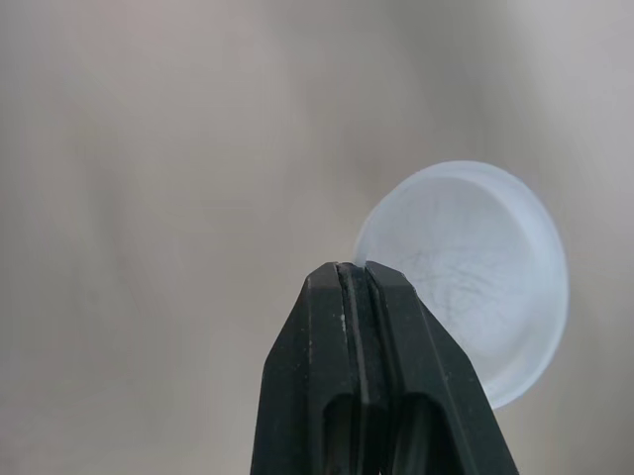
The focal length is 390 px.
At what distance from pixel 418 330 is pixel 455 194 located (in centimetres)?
7.1

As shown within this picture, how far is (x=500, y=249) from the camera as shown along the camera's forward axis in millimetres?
121

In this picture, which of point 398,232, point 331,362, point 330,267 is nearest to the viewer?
point 331,362

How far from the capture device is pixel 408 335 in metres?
0.063

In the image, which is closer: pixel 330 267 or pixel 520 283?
pixel 330 267

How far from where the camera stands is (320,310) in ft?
0.222

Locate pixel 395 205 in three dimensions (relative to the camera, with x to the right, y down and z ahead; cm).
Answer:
(2.4, -1.0, 12.0)

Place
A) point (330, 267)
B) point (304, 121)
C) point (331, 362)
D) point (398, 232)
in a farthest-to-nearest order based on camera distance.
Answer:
point (304, 121), point (398, 232), point (330, 267), point (331, 362)

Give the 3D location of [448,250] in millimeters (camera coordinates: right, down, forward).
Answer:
(40, 4, 119)

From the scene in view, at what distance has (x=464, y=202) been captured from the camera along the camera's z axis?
12.3 cm

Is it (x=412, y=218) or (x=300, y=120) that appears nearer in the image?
(x=412, y=218)

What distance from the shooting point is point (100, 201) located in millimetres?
141

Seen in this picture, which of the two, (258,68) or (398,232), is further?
(258,68)

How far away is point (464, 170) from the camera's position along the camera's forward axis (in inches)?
4.97

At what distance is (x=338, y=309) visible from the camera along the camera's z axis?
0.225 ft

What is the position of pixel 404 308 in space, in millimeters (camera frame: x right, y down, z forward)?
(15, 13, 69)

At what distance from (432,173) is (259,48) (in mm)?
87

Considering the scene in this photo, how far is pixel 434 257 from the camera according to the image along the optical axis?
119 millimetres

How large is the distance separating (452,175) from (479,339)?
53 millimetres

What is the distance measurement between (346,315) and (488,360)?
7.5 centimetres

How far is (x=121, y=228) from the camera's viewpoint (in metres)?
0.140

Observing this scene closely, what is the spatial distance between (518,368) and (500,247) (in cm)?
3.8
